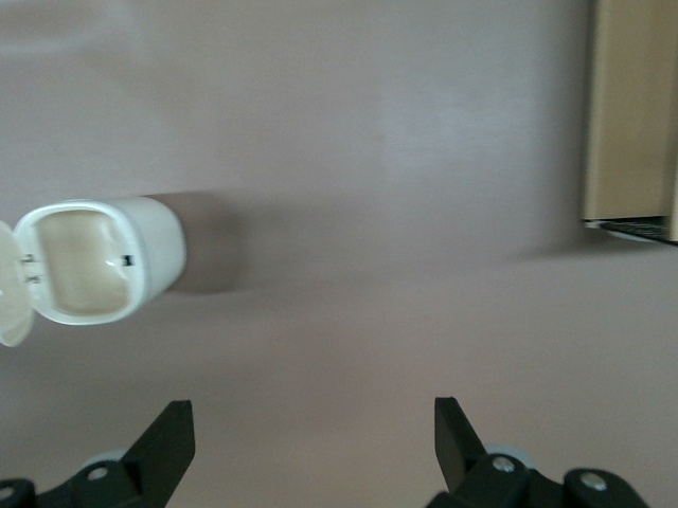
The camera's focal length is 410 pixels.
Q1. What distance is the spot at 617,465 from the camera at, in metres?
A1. 0.606 metres

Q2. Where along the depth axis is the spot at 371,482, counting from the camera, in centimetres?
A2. 62.1 centimetres

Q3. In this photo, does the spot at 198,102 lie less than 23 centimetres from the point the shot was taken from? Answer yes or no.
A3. No

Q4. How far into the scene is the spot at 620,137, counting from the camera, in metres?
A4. 0.458 metres

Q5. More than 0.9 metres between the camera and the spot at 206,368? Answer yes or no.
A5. No

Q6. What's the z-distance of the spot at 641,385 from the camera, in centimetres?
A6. 57.6 centimetres

